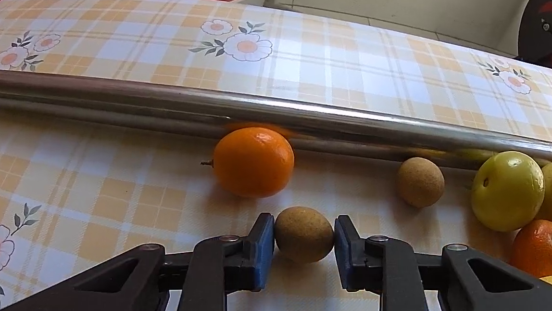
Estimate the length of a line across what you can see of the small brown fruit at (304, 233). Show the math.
Real span ≈ 2.4 cm
Edges: (304, 206), (304, 264)
Span in the image = 264 - 206 = 58 px
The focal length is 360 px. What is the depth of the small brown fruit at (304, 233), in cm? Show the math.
Depth = focal length · real span / span in the image = 360 · 2.4 / 58 = 14.9 cm
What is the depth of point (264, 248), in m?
0.115
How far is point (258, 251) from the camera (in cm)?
10.7
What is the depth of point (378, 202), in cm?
19.8
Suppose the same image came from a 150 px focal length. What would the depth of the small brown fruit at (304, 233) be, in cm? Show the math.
Depth = focal length · real span / span in the image = 150 · 2.4 / 58 = 6.2 cm
